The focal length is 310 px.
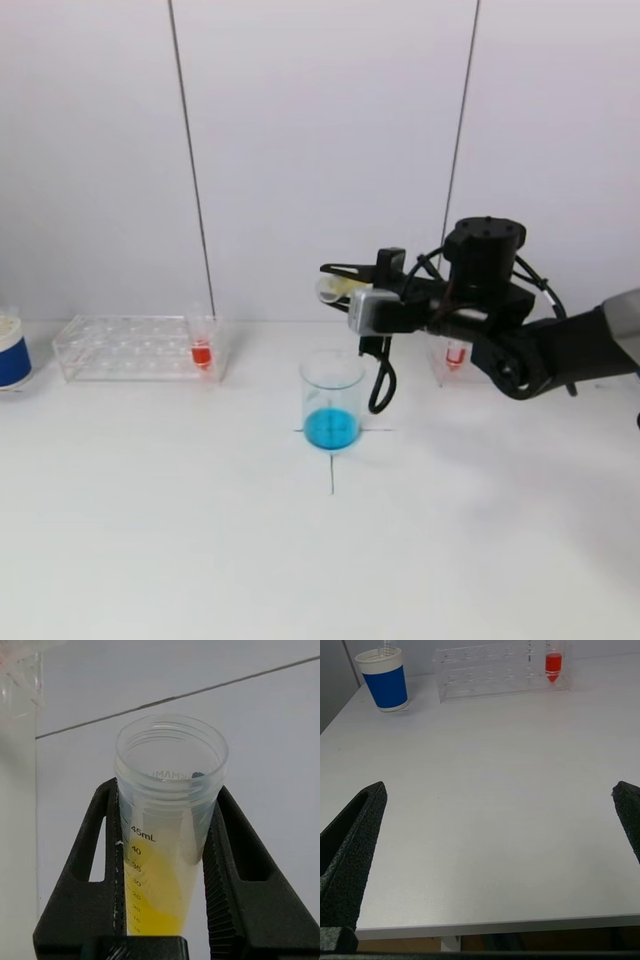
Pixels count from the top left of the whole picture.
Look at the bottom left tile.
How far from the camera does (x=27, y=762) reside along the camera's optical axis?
1.256ft

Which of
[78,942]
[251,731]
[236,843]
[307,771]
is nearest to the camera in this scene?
[78,942]

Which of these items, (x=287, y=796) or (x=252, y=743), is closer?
(x=287, y=796)

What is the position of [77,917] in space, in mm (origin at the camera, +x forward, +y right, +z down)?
(71, -20, 28)

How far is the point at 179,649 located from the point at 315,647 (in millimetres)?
155

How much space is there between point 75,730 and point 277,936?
0.377 meters

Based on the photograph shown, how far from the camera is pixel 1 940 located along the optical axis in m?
0.273

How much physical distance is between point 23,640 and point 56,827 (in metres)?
0.202

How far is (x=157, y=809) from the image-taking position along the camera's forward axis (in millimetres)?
97

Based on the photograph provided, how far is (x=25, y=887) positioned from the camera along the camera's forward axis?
32.4 cm

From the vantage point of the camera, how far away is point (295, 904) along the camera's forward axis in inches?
3.05

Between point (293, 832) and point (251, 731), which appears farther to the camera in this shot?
point (251, 731)

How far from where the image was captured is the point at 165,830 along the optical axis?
10.1cm

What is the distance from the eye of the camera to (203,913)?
0.300 metres

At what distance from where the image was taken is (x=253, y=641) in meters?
0.377

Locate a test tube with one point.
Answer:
(166, 824)

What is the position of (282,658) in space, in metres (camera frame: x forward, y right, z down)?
(0.362, 0.138, -0.161)

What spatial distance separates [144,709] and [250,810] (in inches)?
6.99
